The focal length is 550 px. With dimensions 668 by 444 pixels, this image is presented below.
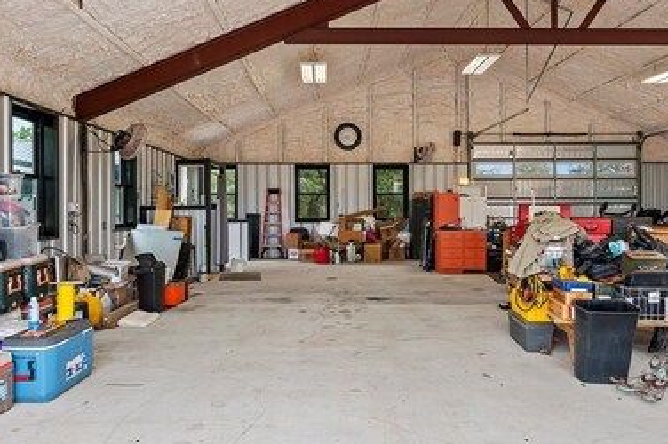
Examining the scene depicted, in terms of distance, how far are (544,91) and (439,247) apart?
5824 millimetres

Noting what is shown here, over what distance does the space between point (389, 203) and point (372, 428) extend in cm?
1159

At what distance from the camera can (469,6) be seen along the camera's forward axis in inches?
437

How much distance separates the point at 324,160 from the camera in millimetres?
14329

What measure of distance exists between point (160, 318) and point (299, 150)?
842 centimetres

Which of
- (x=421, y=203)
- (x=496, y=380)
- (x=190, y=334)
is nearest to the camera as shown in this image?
(x=496, y=380)

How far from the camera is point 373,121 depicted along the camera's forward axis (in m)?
14.3

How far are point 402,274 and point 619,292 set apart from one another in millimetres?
6402

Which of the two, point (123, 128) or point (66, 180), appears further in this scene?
point (123, 128)

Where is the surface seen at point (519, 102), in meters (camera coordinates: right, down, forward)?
(4.76, -3.08, 14.24)

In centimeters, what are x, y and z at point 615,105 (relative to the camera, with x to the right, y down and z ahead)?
(671, -278, 1327)

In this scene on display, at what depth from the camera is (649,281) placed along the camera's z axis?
172 inches

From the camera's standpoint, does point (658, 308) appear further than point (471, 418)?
Yes

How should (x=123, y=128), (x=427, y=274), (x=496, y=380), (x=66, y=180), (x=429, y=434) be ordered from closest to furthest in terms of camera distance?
(x=429, y=434) → (x=496, y=380) → (x=66, y=180) → (x=123, y=128) → (x=427, y=274)

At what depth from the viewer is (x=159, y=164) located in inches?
411

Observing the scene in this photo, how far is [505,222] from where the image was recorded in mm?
12465

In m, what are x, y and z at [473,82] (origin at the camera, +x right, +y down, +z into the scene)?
(3.58, -3.58, 14.24)

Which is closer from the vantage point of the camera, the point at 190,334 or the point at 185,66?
the point at 190,334

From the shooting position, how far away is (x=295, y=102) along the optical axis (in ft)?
44.0

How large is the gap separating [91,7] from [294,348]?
12.0ft

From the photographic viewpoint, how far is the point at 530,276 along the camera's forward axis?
5224 millimetres

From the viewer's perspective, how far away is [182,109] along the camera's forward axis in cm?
951

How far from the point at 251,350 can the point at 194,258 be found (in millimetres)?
5195
